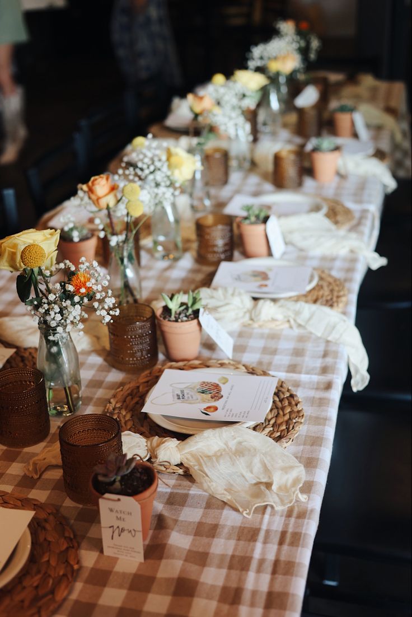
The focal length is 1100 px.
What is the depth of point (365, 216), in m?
2.539
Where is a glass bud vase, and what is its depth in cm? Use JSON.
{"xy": [60, 370], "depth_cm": 171.9}
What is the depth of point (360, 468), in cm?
201.0
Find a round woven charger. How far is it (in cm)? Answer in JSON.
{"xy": [145, 426], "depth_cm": 168.6}
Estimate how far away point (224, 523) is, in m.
1.508
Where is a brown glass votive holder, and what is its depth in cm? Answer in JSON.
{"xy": [86, 452], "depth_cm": 150.8}
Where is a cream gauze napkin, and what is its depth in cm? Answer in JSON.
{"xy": [296, 317], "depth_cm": 197.0}
